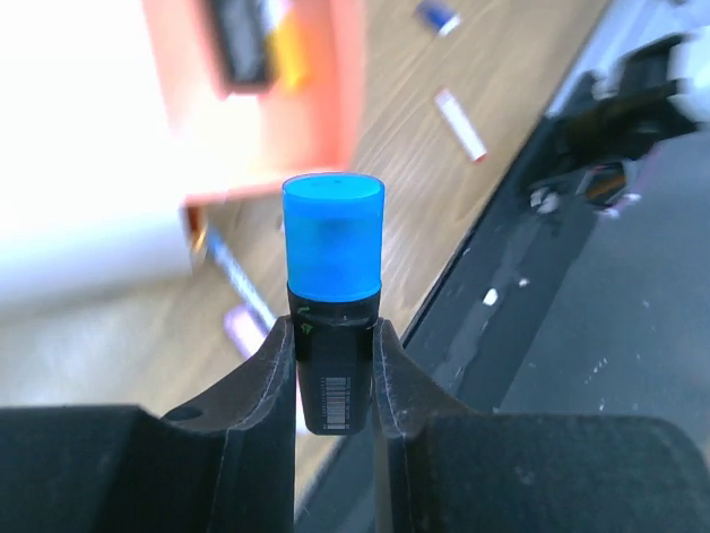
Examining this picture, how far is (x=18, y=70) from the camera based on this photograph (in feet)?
0.415

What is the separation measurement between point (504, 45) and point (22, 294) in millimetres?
521

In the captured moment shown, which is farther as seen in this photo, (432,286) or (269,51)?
(432,286)

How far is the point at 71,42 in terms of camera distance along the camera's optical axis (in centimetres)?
12.9

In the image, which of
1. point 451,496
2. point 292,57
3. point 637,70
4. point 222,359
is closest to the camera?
point 451,496

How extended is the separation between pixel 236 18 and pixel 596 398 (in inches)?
20.56

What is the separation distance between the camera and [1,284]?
163mm

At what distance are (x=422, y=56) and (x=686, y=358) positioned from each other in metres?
0.502

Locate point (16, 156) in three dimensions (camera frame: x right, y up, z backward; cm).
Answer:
(-10.3, 3.3, -13.5)

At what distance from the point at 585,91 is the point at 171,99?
52.1 cm

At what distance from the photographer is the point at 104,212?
0.511 feet

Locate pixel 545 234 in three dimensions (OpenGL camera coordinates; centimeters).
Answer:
(21.5, 3.6, -49.8)

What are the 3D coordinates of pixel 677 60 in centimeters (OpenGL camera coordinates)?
(27.7, 17.7, -37.6)

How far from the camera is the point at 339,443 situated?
3.2 cm

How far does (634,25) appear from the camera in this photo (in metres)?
0.585

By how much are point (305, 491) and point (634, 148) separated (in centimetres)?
48.3

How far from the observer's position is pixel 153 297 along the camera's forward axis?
1.160 feet

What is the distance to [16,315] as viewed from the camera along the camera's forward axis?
1.052 feet

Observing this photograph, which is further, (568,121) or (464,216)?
(568,121)

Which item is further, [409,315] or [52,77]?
[409,315]

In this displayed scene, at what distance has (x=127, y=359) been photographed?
0.343m

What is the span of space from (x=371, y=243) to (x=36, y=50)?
11.1 centimetres

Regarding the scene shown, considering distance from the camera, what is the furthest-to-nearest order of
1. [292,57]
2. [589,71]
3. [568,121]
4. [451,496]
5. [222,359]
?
[589,71] > [568,121] > [222,359] > [292,57] > [451,496]
